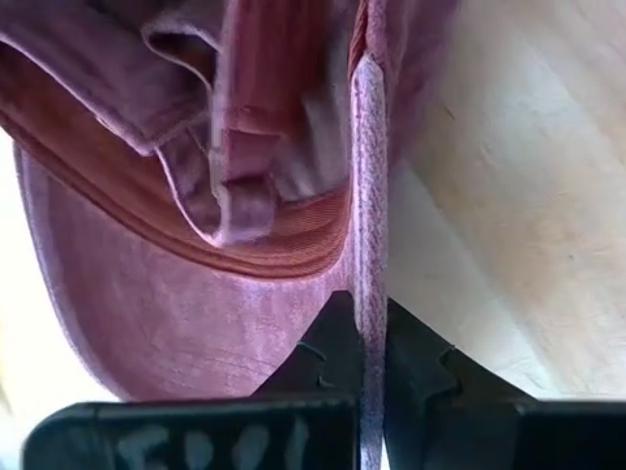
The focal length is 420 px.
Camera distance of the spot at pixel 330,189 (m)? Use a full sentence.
The spot at pixel 330,189 is at a depth of 0.140 metres.
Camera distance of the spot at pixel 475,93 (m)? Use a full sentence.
The spot at pixel 475,93 is at a depth of 0.122 metres.
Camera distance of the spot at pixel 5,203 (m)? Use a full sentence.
The spot at pixel 5,203 is at a depth of 0.276 metres.
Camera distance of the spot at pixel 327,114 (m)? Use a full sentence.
The spot at pixel 327,114 is at a depth of 0.136 metres.
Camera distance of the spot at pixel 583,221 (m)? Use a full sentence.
The spot at pixel 583,221 is at a depth of 0.113 metres.
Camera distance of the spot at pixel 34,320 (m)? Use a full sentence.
The spot at pixel 34,320 is at a depth of 0.284 metres.
